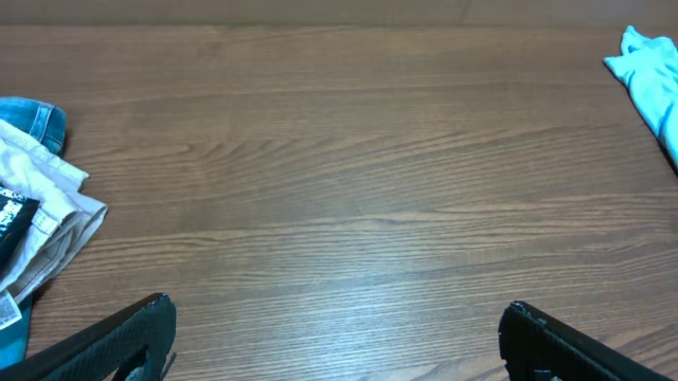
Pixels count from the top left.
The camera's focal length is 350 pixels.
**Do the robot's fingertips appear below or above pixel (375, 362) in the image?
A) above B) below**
A)

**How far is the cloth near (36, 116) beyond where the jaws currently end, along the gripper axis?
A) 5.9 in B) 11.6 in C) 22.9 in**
B)

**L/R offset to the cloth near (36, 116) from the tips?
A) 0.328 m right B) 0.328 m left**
B)

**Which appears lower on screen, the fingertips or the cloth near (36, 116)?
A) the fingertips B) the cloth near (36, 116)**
A)

